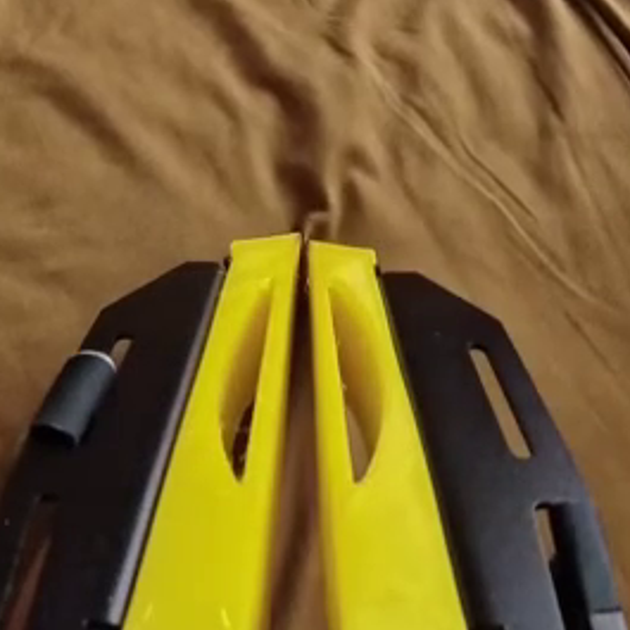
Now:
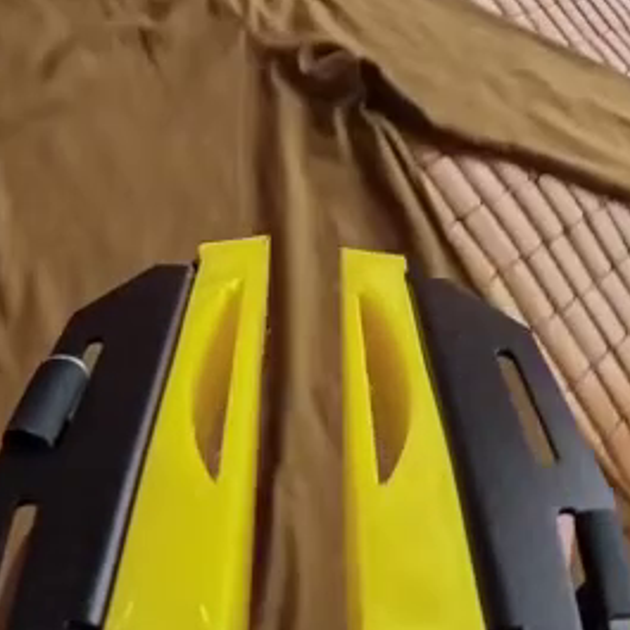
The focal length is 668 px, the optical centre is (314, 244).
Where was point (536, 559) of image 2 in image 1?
on the gripper
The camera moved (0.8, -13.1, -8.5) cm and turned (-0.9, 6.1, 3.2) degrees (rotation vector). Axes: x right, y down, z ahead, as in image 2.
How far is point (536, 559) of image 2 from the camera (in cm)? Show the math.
Same point in image 1: it moves with the camera, so can't triangulate
Depth ~ 6.8 cm
